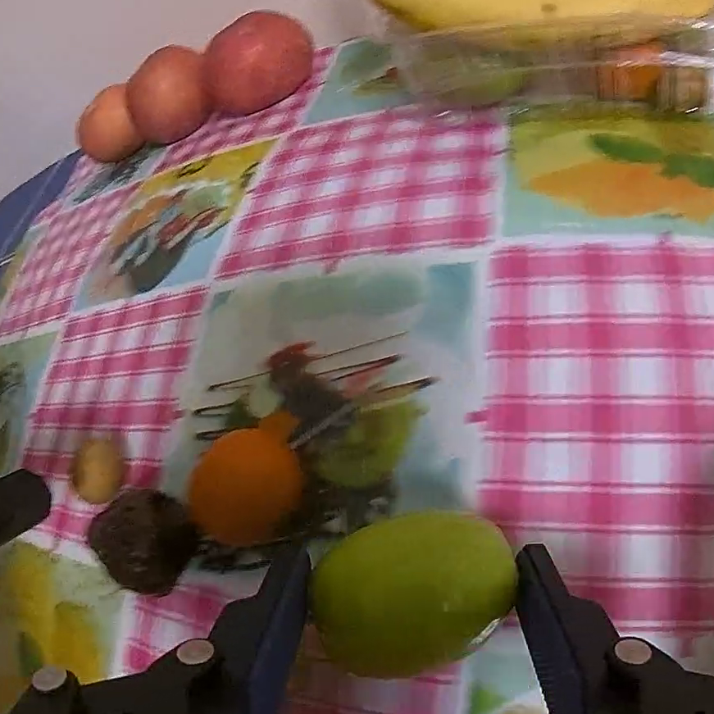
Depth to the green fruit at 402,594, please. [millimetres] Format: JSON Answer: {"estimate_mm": 101}
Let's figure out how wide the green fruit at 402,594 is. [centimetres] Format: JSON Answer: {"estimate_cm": 4.7}
